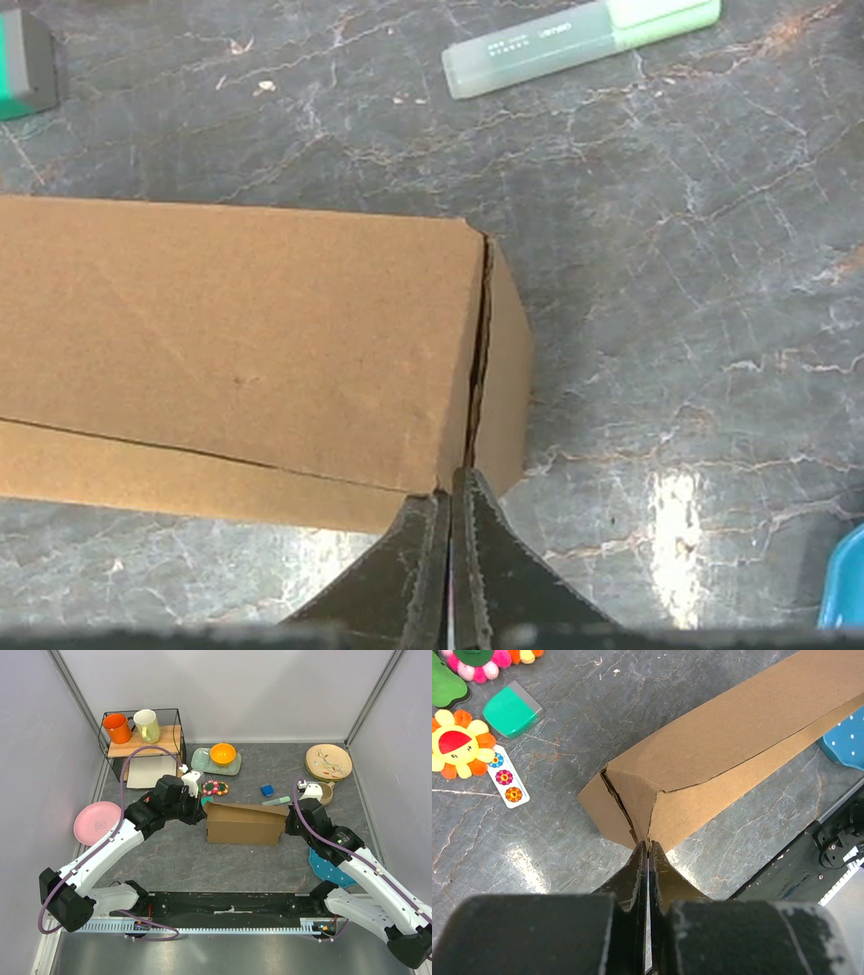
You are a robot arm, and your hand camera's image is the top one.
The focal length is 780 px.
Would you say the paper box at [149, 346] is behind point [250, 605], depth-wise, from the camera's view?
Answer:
Nope.
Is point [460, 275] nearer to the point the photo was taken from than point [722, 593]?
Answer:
Yep.
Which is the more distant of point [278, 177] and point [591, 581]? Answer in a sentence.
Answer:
Comparing point [591, 581] and point [278, 177], the more distant object is point [278, 177].
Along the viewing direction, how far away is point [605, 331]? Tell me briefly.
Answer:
The camera's distance to point [605, 331] comes out to 12.8 inches.
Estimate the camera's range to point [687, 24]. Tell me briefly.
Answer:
The range from the camera to point [687, 24] is 12.8 inches.
